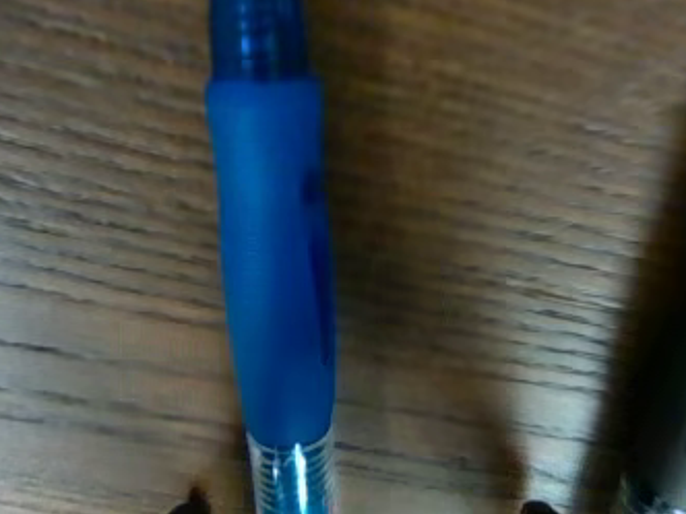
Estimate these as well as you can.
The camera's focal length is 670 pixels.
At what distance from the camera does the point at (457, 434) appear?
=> 3.5 in
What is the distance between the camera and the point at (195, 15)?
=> 2.7 in
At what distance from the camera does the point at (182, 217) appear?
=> 3.0 in
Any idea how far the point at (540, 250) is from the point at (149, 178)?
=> 1.8 in
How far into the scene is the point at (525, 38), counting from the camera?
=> 2.7 in
